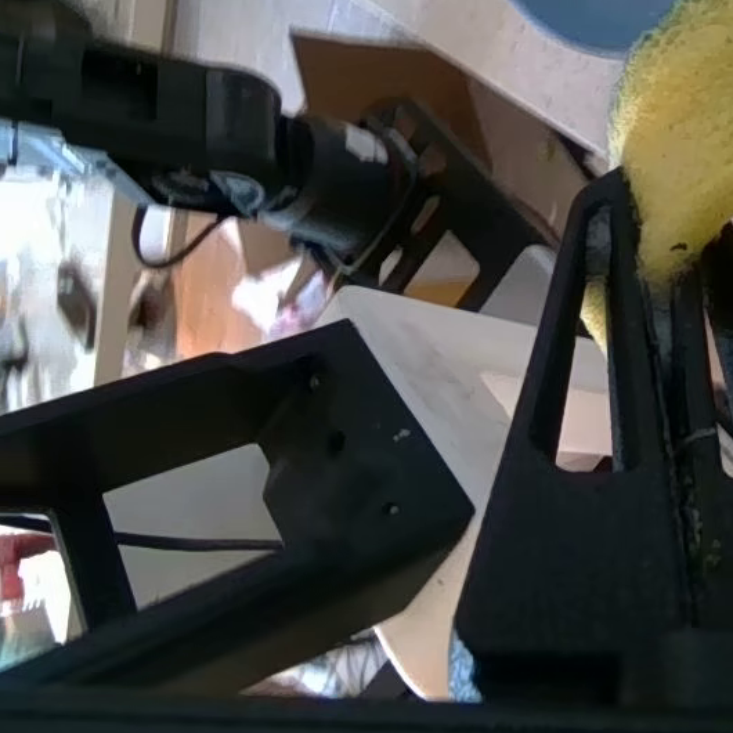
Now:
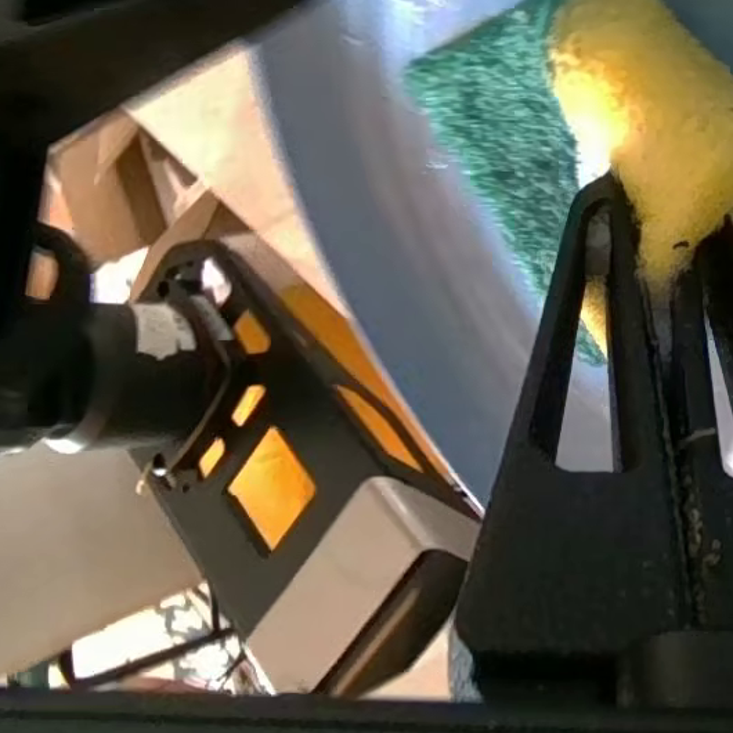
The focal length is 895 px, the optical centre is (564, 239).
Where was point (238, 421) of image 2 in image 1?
[415, 230]
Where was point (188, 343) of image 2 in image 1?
[383, 158]
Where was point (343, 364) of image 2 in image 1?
[506, 182]
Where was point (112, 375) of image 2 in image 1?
[327, 162]
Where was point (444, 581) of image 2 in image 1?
hidden
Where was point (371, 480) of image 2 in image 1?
[528, 251]
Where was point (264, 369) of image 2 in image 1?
[440, 187]
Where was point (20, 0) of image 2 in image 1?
out of view
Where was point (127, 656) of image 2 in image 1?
hidden
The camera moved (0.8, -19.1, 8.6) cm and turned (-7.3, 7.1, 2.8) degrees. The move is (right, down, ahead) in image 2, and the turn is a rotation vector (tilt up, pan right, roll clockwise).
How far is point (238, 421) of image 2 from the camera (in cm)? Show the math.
In image 1: (415, 230)
Lens distortion: small
Corrected for the turn = (415, 230) rotated by (7.3, -7.1, -2.8) degrees = (293, 124)
Disparity in y = 124 − 421 = -297 px
Pixels from centre = 124 − 239 = -115 px
Depth = (focal length × move down − pixels from centre × move ahead) / disparity = (895 × (-19.1) − (-115) × 8.6) / (-297) = (-17094.5 − (-989)) / (-297) = -16105.5 / (-297) = 54.2 cm
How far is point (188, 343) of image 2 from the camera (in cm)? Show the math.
In image 1: (383, 158)
Lens distortion: small
Corrected for the turn = (383, 158) rotated by (7.3, -7.1, -2.8) degrees = (252, 48)
Disparity in y = 48 − 343 = -295 px
Pixels from centre = 48 − 239 = -191 px
Depth = (focal length × move down − pixels from centre × move ahead) / disparity = (895 × (-19.1) − (-191) × 8.6) / (-295) = (-17094.5 − (-1642.6)) / (-295) = -15451.9 / (-295) = 52.4 cm
